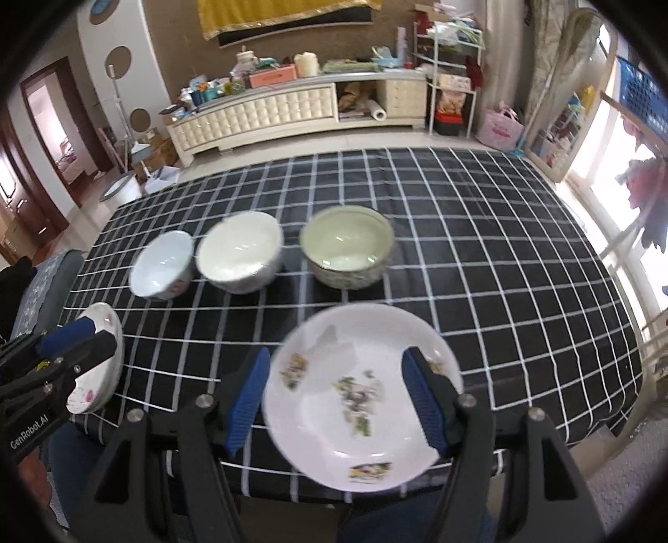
**How far back from the lens is the flowered plate at (363,401) (centimetres)?**
22.1

**Looking at this photo, what's the depth of the surface at (441,157) (centimetres)?**
45.2

**depth from camera for the surface at (132,217)
Report lengths in centimetres.**
46.7

**Identify the one closer to the camera: the surface at (352,132) or the surface at (325,362).**
surface at (325,362)

**For this image, determine the depth of the surface at (518,167). Report lengths in centimetres.**
43.4

